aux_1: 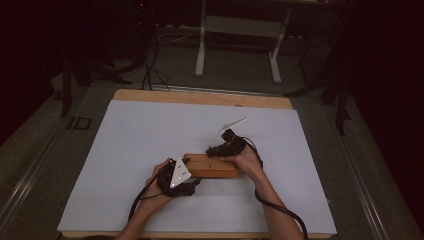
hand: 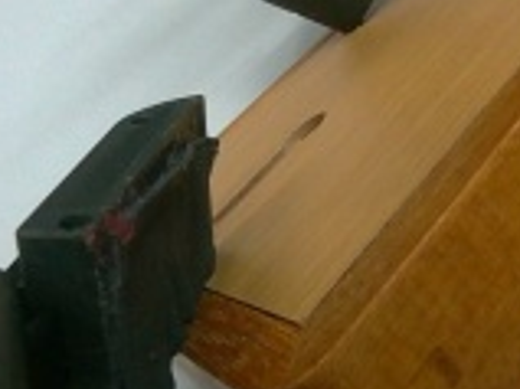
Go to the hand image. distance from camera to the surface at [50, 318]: 7.3 cm
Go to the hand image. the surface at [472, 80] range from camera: 8.8 cm
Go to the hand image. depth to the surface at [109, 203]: 7.5 cm
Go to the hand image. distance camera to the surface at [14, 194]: 21.5 cm
